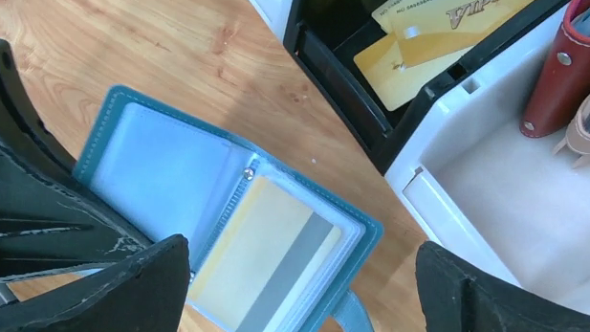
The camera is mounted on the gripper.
**If a ripple spread out evenly in all directions from the camera, which object would it pass second, the gold-tan card located at <442, 21> or the dark red wallet located at <582, 56>?
Options: the dark red wallet | the gold-tan card**
the gold-tan card

**If a flash went off at the camera, which object would its light reach last, the dark red wallet located at <582, 56> or the gold-tan card located at <442, 21>?
Options: the gold-tan card | the dark red wallet**
the gold-tan card

**If the dark red wallet located at <582, 56> were turned to face the gold-tan card located at <442, 21>, would it be facing to the right or left in the photo?
Options: right | left**
left

**Is the pixel column number of the gold-tan card located at <442, 21> higher than that of the image's centre column?
Options: yes | no**
yes

**If a tool sits on the left side of the dark red wallet located at <582, 56> in the camera's view and pushes it sideways, will the dark red wallet located at <582, 56> move away from the gripper?
Options: no | yes**
yes

